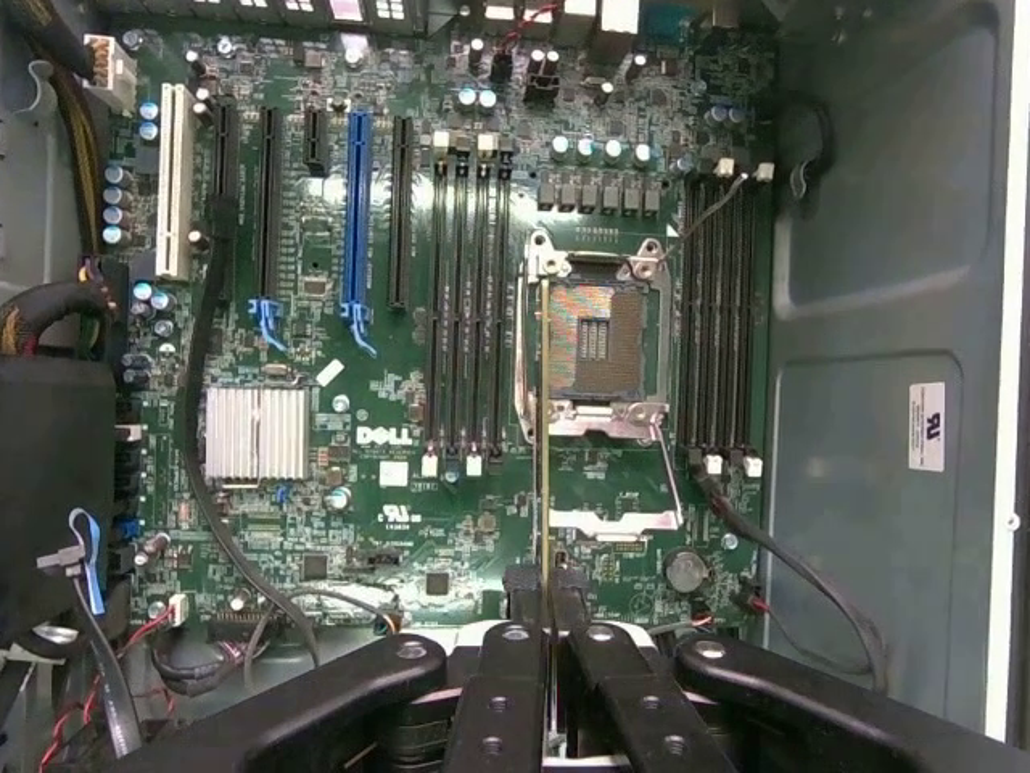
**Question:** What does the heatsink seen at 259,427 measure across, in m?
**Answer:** about 0.046 m

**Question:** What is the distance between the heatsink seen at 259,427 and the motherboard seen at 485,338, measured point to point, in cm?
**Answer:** about 11.3 cm

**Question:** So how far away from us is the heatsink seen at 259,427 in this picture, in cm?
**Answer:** about 29.2 cm

